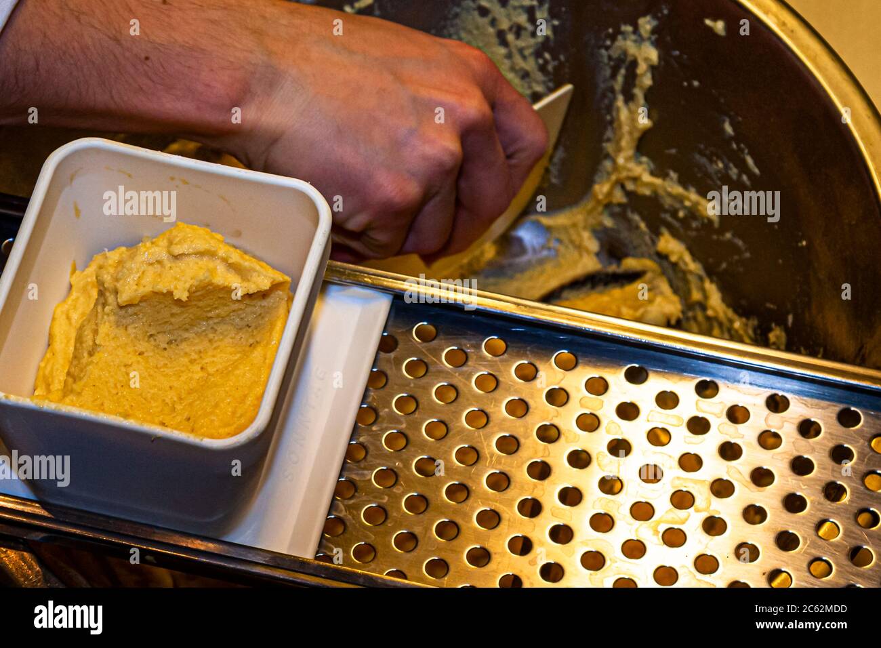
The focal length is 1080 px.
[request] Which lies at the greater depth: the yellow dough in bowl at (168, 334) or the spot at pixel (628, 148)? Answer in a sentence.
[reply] Comparing how far the yellow dough in bowl at (168, 334) and the spot at pixel (628, 148) are from the camera, the farther is the spot at pixel (628, 148).
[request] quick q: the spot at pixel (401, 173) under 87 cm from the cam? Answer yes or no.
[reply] Yes.
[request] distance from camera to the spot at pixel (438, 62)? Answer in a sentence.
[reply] The range from the camera to the spot at pixel (438, 62) is 38.6 cm.
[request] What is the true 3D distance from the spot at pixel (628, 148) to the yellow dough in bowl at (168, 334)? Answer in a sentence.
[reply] The distance of the spot at pixel (628, 148) from the yellow dough in bowl at (168, 334) is about 24.6 cm.
